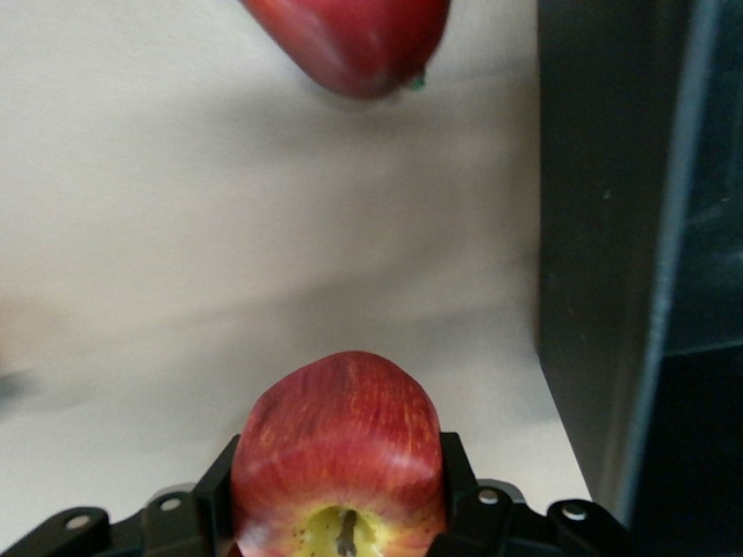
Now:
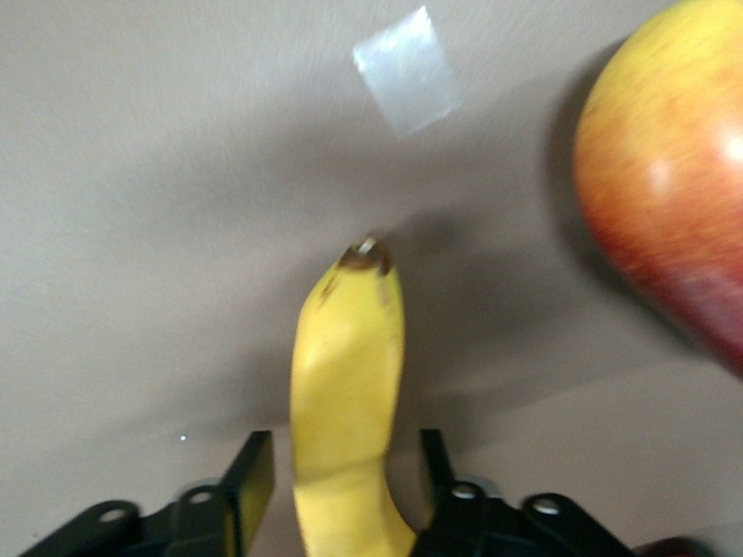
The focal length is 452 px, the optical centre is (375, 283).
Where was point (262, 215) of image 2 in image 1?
out of view
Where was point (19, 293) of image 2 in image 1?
out of view
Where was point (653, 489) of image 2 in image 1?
[325, 254]
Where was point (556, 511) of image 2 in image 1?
on the gripper
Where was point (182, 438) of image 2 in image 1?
out of view
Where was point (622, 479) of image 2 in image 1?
[294, 240]
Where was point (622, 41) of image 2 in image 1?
out of view
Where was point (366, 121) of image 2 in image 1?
out of view
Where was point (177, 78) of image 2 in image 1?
out of view
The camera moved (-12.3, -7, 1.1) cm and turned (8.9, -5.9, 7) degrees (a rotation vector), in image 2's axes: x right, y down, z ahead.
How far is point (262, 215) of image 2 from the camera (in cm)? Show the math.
In image 1: out of view, so can't triangulate
Depth by eye ≈ 15.5 cm
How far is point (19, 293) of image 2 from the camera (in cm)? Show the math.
In image 1: out of view, so can't triangulate
Depth by eye ≈ 16.5 cm
